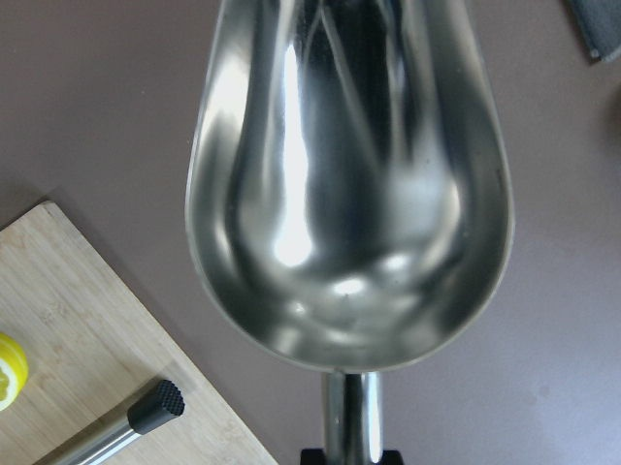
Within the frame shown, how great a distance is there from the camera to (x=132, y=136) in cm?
34.0

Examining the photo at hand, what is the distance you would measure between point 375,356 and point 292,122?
0.258 ft

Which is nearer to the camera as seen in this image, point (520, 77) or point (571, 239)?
point (520, 77)

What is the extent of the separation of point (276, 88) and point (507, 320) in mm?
346

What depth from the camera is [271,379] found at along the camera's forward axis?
0.398 m

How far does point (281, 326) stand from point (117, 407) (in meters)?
0.301

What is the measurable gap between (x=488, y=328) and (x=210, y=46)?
0.335m

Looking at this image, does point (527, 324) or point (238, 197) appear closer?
point (238, 197)

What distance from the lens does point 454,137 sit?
0.162 meters

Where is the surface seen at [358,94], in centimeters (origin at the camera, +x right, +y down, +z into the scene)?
(1.6, -4.6, 15.1)

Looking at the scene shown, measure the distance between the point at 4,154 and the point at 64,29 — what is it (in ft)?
0.338

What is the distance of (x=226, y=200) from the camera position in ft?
0.488

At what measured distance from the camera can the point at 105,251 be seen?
0.358m

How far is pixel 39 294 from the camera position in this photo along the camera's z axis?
344 mm

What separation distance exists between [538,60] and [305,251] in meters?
0.315

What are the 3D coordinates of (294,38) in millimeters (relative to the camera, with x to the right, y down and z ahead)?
(-6, -65, 151)

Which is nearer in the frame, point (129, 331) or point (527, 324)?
point (129, 331)

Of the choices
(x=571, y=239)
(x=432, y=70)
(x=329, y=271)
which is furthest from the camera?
(x=571, y=239)

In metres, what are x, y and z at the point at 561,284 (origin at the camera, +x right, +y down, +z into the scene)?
(0.225, 0.048, 0.405)

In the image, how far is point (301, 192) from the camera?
0.477ft

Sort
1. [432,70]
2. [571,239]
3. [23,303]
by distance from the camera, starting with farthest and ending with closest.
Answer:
[571,239] → [23,303] → [432,70]

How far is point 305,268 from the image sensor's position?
14.3cm

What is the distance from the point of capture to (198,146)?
0.528 feet
